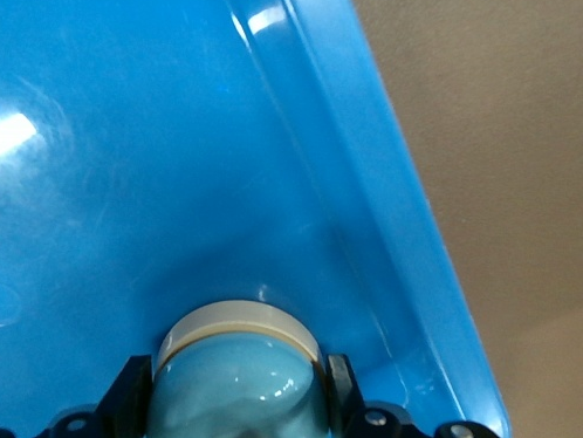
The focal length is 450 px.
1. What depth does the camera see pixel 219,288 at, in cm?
Pixel 219,288 sits about 15.3 centimetres away.
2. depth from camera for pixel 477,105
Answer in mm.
About 143 millimetres.
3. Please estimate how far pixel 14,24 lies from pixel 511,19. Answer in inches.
My estimate is 5.6 inches.
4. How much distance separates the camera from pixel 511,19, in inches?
5.3 inches.
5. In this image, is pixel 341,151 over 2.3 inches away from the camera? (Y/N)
Y
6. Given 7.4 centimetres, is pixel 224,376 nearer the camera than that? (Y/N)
N
